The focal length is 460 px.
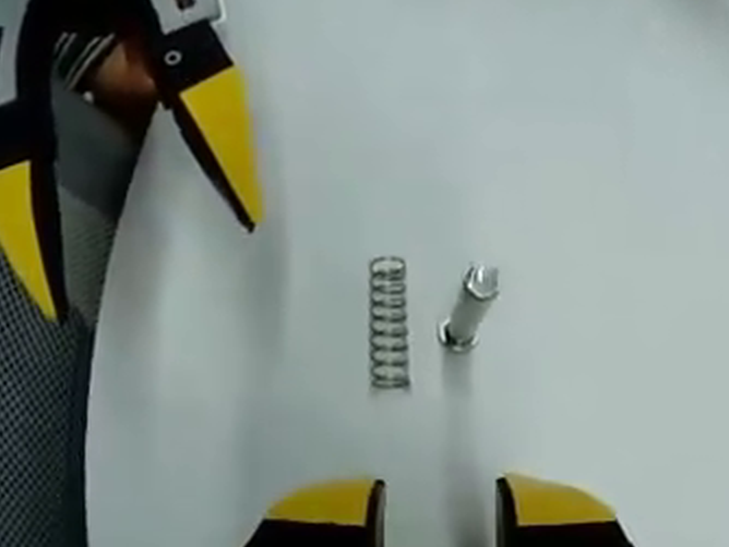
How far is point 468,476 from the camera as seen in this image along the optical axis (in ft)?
0.526

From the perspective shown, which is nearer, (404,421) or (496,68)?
(404,421)

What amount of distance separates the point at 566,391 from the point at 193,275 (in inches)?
6.70

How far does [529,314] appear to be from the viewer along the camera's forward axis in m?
0.186

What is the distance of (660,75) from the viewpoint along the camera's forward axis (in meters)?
0.252

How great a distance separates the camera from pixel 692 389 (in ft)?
0.543

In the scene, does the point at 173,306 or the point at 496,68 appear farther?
the point at 496,68

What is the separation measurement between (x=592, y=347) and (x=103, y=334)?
0.222 meters

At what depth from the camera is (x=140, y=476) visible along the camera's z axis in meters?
0.165

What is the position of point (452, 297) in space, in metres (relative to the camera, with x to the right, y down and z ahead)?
(0.037, 0.010, 0.191)

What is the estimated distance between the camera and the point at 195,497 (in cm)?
16.1

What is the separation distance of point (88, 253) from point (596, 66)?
0.325 meters

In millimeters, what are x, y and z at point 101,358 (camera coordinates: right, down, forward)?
(-124, 38, 188)

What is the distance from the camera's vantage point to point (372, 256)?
0.660 ft

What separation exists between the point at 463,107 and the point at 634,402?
173mm

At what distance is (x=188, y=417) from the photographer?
17.5 cm

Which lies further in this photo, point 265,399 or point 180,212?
point 180,212

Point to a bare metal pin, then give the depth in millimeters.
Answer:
(474, 308), 136 millimeters

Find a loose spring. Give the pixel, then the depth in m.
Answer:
(387, 321), 0.187 m
